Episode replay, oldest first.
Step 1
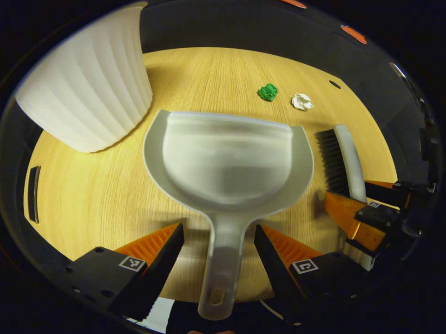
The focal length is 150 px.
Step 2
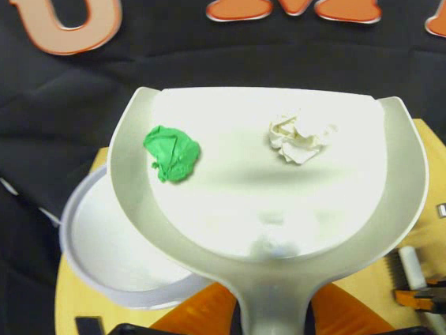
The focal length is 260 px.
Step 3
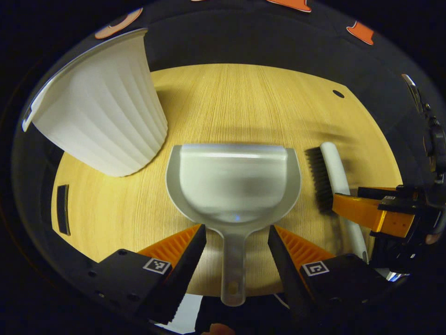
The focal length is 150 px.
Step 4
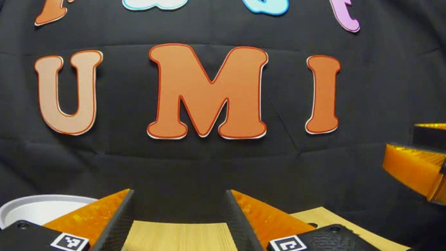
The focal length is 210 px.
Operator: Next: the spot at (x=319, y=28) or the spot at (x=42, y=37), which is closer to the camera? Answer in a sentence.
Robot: When the spot at (x=319, y=28) and the spot at (x=42, y=37) are compared by distance to the camera, the closer is the spot at (x=42, y=37).
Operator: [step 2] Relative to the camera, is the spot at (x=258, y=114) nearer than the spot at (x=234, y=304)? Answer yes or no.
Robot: No
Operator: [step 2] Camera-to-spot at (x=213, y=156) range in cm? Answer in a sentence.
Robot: Seen from the camera, the spot at (x=213, y=156) lies at a depth of 17.2 centimeters.
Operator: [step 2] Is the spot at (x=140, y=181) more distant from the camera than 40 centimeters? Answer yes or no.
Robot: No
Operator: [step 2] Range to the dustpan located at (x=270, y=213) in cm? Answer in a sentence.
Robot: The scene depth at the dustpan located at (x=270, y=213) is 15.3 centimeters.
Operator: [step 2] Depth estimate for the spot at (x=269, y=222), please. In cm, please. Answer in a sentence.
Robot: The estimated depth of the spot at (x=269, y=222) from the camera is 15.0 centimeters.
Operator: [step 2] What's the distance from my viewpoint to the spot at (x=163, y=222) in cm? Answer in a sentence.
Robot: The camera sees the spot at (x=163, y=222) at a depth of 15.1 centimeters.
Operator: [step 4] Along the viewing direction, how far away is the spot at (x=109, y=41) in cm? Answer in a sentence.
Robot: The spot at (x=109, y=41) lies at roughly 34.7 centimeters from the camera.
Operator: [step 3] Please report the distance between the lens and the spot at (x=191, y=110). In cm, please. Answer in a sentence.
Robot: Looking through the camera, the spot at (x=191, y=110) is about 25.3 centimeters away.
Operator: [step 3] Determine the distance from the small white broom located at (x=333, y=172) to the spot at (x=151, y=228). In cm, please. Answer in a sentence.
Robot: The small white broom located at (x=333, y=172) and the spot at (x=151, y=228) sit about 26.6 centimeters from each other.
